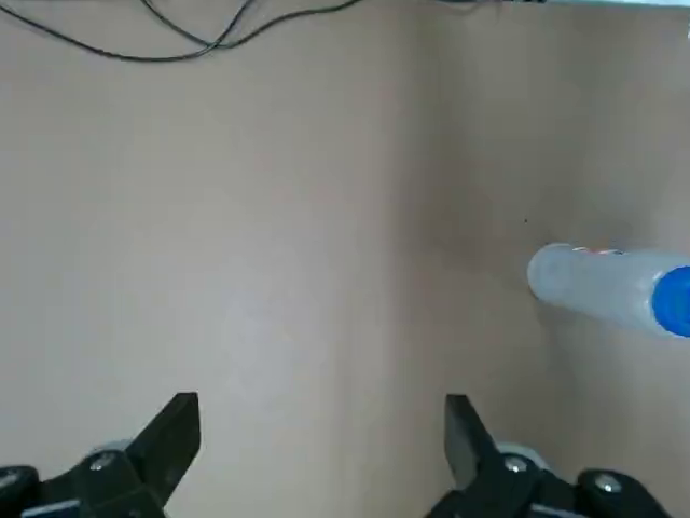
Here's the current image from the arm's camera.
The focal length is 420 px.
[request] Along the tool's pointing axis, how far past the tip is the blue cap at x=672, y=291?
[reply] ~22.3 cm
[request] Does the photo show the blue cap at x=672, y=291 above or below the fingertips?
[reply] above
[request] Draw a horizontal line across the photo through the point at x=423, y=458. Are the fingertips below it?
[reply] no
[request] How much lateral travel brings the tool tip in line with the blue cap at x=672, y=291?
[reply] 29.7 cm to the right
